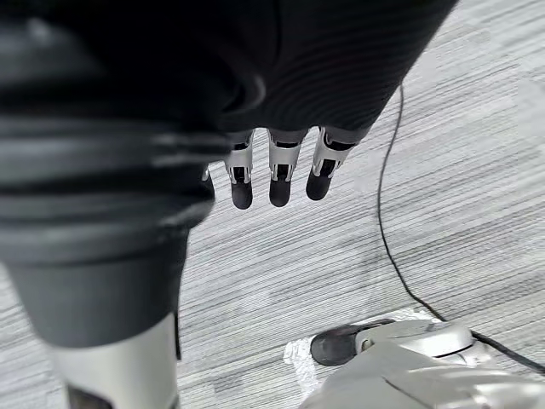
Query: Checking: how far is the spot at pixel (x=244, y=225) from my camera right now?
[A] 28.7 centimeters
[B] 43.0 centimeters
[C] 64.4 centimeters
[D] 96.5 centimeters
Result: [C]
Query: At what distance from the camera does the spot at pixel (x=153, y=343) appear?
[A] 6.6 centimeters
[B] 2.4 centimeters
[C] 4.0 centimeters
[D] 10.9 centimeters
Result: [A]
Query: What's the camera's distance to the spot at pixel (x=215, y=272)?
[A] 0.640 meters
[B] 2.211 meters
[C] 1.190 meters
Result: [A]
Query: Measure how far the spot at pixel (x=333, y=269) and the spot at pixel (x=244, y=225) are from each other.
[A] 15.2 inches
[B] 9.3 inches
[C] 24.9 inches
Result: [B]
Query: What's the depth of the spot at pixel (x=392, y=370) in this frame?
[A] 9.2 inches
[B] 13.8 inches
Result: [A]
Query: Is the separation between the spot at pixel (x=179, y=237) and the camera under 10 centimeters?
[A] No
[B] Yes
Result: [B]
